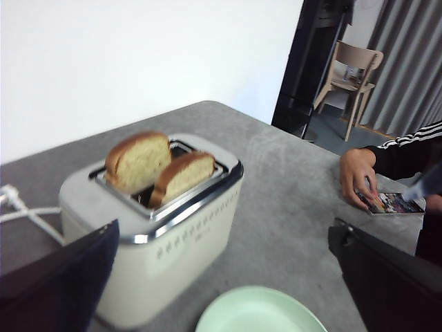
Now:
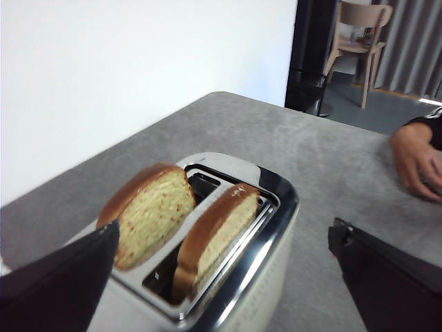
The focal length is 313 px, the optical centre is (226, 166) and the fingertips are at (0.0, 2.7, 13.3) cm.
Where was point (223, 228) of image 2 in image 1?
[186, 172]
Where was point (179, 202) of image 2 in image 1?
[161, 159]
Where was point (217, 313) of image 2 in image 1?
[173, 218]
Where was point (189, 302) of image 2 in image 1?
[157, 209]
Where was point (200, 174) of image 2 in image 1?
[179, 148]
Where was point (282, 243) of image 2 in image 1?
[226, 198]
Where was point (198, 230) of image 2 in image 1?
[169, 168]
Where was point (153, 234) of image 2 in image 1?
[140, 176]
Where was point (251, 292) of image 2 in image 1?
[197, 217]
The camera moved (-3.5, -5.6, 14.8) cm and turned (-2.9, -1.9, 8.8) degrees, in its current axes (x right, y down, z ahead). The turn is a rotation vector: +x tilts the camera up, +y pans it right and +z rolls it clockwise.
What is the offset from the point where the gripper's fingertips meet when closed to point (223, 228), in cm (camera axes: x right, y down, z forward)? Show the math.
Match in image 1: (186, 172)
Lens distortion: small
With the camera's turn undone = (186, 172) rotated by (2.9, 1.9, -8.8) degrees = (197, 161)
Disparity in y = 161 − 228 = -67 px
Pixels from centre = 161 − 166 = -5 px
Depth = (focal length × move down − pixels from centre × move ahead) / disparity = (313 × (-5.6) − (-5) × 14.8) / (-67) = (-1752.8 − (-74)) / (-67) = -1678.8 / (-67) = 25.1 cm
Right of the camera = (x − centre x) × depth / focal length = (223 − 226) × 25.1 / 313 = -0.2 cm
Down from the camera = (y − centre y) × depth / focal length = (228 − 166) × 25.1 / 313 = 5.0 cm
From the fingertips = (right, down, depth) − fingertips = (-0.2, 5.0, 25.1) − (0.0, 2.7, 13.3) = (-0.2, 2.3, 11.8) cm
Between the fingers? no
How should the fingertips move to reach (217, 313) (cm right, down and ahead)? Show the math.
Match in image 1: (173, 218)
Lens distortion: small
With the camera's turn undone = (173, 218) rotated by (2.9, 1.9, -8.8) degrees = (191, 208)
Disparity in y = 208 − 313 = -105 px
Pixels from centre = 208 − 166 = 42 px
Depth = (focal length × move down − pixels from centre × move ahead) / disparity = (313 × (-5.6) − 42 × 14.8) / (-105) = (-1752.8 − 621.6) / (-105) = -2374.4 / (-105) = 22.6 cm
Right of the camera = (x − centre x) × depth / focal length = (217 − 226) × 22.6 / 313 = -0.6 cm
Down from the camera = (y − centre y) × depth / focal length = (313 − 166) × 22.6 / 313 = 10.6 cm
From the fingertips = (right, down, depth) − fingertips = (-0.6, 10.6, 22.6) − (0.0, 2.7, 13.3) = (-0.6, 7.9, 9.3) cm
Between the fingers? no
